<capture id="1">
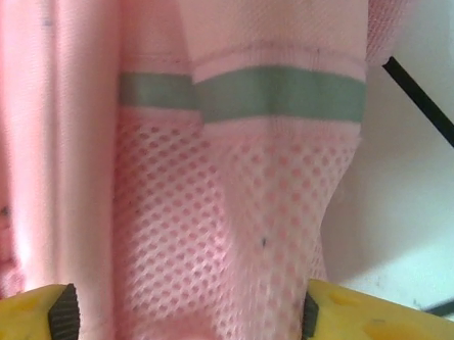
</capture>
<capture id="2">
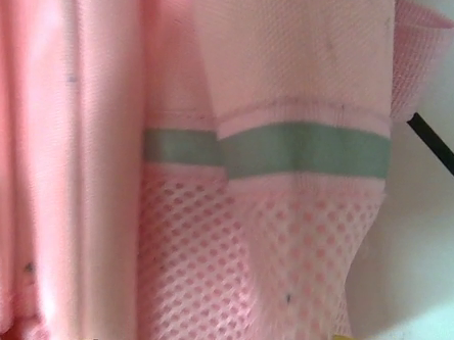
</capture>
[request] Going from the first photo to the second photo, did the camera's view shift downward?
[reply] no
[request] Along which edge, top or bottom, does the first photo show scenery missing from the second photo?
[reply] bottom
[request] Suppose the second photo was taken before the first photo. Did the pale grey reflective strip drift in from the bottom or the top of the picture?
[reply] the bottom
